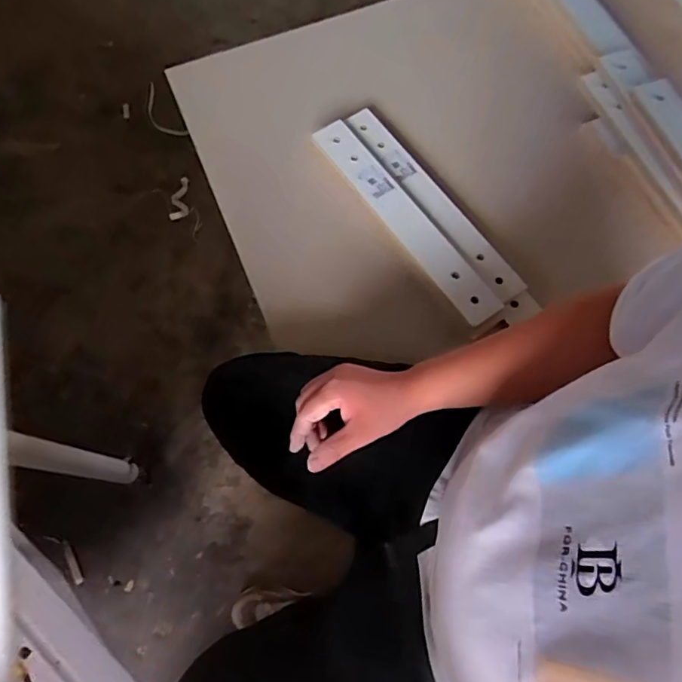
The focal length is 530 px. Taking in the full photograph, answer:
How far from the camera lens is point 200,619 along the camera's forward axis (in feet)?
3.77

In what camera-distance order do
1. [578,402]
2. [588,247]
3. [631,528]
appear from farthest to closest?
1. [588,247]
2. [578,402]
3. [631,528]

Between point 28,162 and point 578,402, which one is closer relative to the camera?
point 578,402

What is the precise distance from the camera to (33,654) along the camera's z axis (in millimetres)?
414

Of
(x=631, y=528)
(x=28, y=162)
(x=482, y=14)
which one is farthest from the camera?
(x=28, y=162)

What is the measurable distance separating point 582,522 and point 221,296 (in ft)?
4.29

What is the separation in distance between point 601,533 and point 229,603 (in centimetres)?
106.9

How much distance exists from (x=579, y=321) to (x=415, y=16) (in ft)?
2.74

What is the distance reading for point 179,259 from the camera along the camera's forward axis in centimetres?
149.7

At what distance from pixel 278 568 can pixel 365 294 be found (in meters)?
0.75

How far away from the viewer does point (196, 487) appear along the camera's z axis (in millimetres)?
1315

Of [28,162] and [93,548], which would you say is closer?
[93,548]

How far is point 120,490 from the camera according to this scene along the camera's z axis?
125.2cm

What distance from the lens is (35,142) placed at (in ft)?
5.27

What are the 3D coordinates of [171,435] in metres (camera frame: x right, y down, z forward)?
(-0.433, 0.240, 1.352)

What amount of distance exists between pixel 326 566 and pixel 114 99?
1.67m

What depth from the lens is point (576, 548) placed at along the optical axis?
1.032 ft

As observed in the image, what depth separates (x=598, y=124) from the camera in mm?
831

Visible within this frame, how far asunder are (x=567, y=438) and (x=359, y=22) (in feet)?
3.17

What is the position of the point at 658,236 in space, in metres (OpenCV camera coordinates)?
(0.477, -0.158, 0.808)

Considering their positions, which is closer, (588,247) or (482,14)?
(588,247)

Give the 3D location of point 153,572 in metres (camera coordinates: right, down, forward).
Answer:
(-0.444, 0.547, 1.254)

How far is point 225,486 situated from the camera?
133.4 cm
